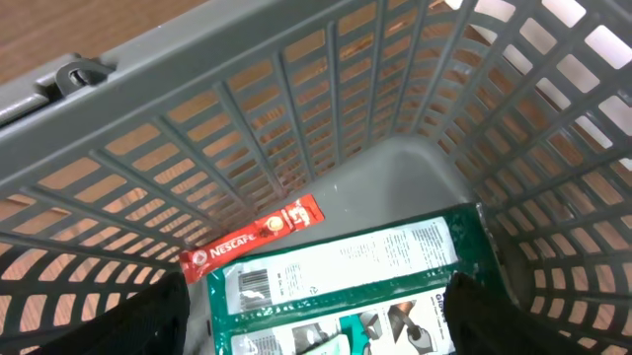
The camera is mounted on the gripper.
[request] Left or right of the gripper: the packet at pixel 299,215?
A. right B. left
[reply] B
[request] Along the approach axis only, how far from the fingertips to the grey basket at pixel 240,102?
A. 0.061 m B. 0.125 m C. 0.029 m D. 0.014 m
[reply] B
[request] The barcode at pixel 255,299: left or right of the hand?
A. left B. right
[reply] A
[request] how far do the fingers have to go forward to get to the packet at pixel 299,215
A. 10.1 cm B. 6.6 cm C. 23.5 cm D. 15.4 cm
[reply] C
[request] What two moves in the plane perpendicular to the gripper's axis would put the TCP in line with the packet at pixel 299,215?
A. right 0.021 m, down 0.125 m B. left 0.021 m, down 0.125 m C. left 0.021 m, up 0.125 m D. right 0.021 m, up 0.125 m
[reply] B
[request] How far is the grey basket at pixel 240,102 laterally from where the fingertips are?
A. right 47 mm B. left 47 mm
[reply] B
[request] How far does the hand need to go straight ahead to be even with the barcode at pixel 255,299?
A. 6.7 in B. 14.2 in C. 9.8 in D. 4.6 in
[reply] A
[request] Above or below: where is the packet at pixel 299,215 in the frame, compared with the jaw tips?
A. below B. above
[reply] B
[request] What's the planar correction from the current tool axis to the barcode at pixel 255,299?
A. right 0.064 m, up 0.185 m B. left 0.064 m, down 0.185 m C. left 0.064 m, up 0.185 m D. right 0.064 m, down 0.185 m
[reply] B
